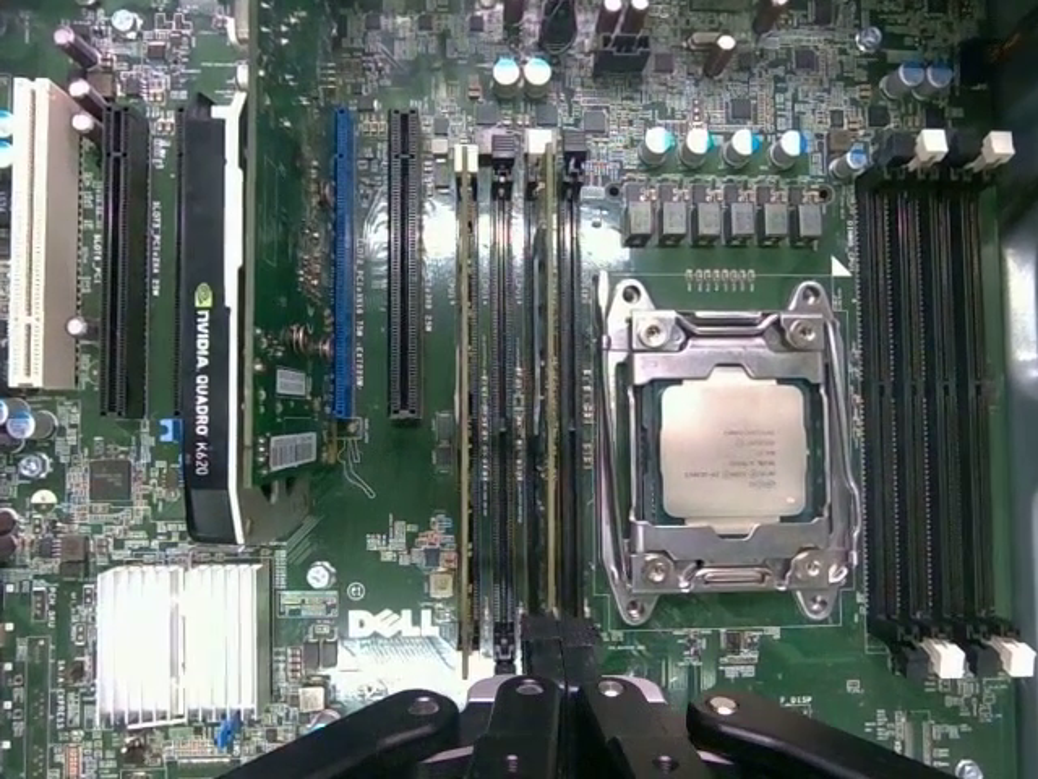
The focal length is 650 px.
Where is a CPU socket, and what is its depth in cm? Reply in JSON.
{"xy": [730, 440], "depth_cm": 18.8}
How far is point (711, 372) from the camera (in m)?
0.189
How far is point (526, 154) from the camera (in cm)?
18.3
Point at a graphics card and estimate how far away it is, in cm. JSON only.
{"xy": [213, 325], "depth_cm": 12.1}
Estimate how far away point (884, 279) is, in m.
0.197
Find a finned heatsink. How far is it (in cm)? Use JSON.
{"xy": [175, 641], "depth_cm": 17.6}
